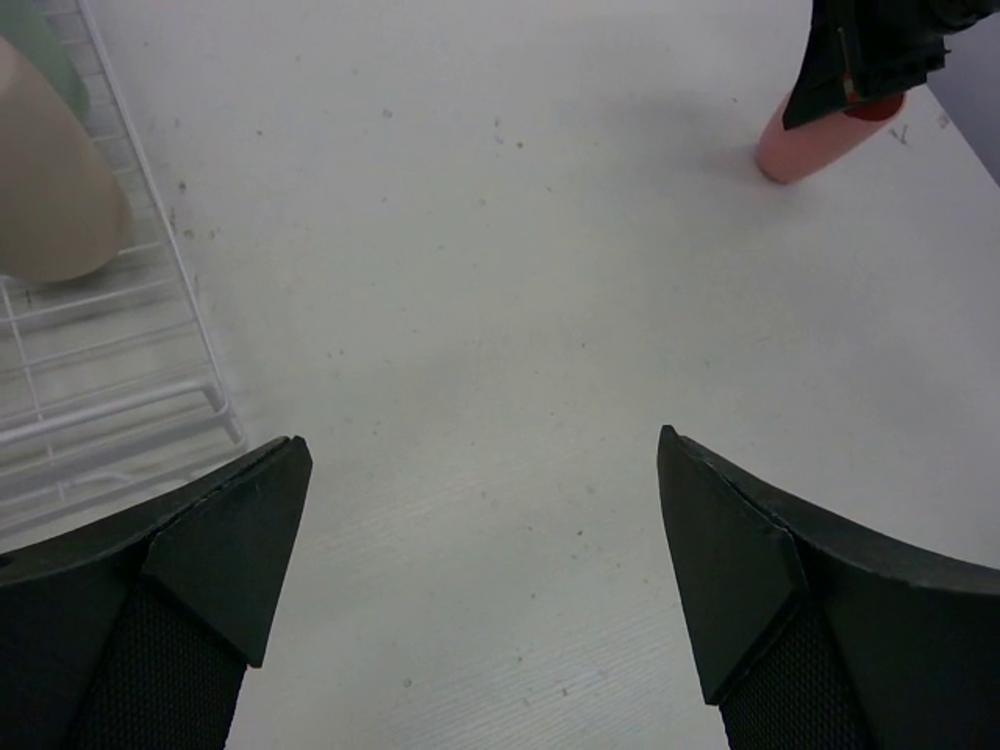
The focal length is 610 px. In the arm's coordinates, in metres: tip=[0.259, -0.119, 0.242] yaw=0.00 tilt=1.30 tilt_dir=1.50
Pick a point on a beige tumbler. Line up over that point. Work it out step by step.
Beige tumbler: pixel (57, 189)
Where the gripper would land: (394, 593)
Offset right in the picture ≈ -0.174 m
Offset up in the picture ≈ 0.157 m
Picture right, in the arm's axes = (cos(yaw), sin(yaw)) = (cos(0.00), sin(0.00)) = (1.000, 0.000)
Picture up, in the arm's axes = (-sin(yaw), cos(yaw)) = (0.000, 1.000)
Move = offset right × picture right + offset up × picture up = -0.174 × (1.000, 0.000) + 0.157 × (0.000, 1.000) = (-0.174, 0.157) m
Target = tip + move = (0.259, -0.119) + (-0.174, 0.157) = (0.085, 0.038) m
Length of the move = √((-0.174)² + 0.157²) = 0.234 m
Lined up before moving (within 0.02 m)? 0.234 ≥ 0.02, so no
